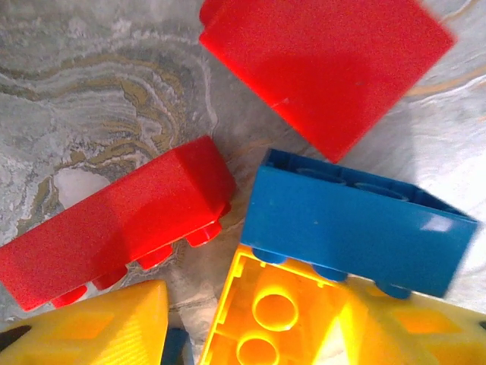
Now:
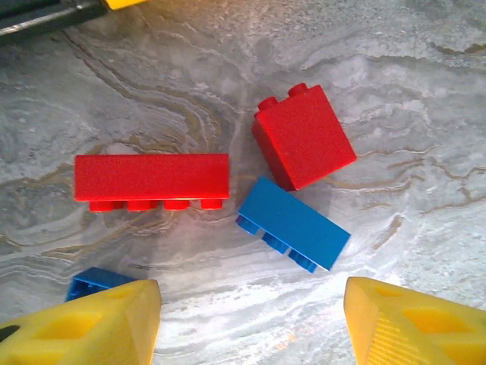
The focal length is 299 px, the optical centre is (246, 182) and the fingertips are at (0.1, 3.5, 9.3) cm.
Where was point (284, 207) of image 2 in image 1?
[317, 207]
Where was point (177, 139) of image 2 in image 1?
[129, 130]
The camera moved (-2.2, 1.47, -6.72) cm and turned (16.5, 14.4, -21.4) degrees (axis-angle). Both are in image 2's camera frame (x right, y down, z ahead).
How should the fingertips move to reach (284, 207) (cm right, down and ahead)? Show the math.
Match in image 1: (317, 207)
Lens distortion: small
Without the rotation = (317, 207) rotated by (-16.5, -14.4, 21.4) degrees = (213, 307)
Parallax in y = 307 - 207 = 100 px
Pixels from centre = 307 - 182 = 125 px
Depth = (focal length * move down - pixels from centre * move ahead) / parallax = (299 * 1.47 - 125 * (-6.72)) / 100 = (439.53 - (-840)) / 100 = 1279.53 / 100 = 12.8 cm
Right of the camera = (x - centre x) * depth / focal length = (284 - 246) * 12.8 / 299 = 1.6 cm
Down from the camera = (y - centre y) * depth / focal length = (207 - 182) * 12.8 / 299 = 1.1 cm
Offset = (right, down, depth) - fingertips = (1.6, 1.1, 12.8) - (0.1, 3.5, 9.3) = (1.5, -2.4, 3.5) cm
Between the fingers? no
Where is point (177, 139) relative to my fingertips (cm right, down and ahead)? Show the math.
Match in image 1: (129, 130)
Lens distortion: small
Without the rotation = (129, 130) rotated by (-16.5, -14.4, 21.4) degrees = (53, 156)
Parallax in x = 53 - 177 = -124 px
Pixels from centre = 53 - 246 = -193 px
Depth = (focal length * move right - pixels from centre * move ahead) / parallax = (299 * (-2.2) - (-193) * (-6.72)) / (-124) = (-657.8 - 1296.96) / (-124) = -1954.76 / (-124) = 15.8 cm
Right of the camera = (x - centre x) * depth / focal length = (177 - 246) * 15.8 / 299 = -3.6 cm
Down from the camera = (y - centre y) * depth / focal length = (139 - 182) * 15.8 / 299 = -2.3 cm
Offset = (right, down, depth) - fingertips = (-3.6, -2.3, 15.8) - (0.1, 3.5, 9.3) = (-3.7, -5.8, 6.5) cm
Between the fingers? no
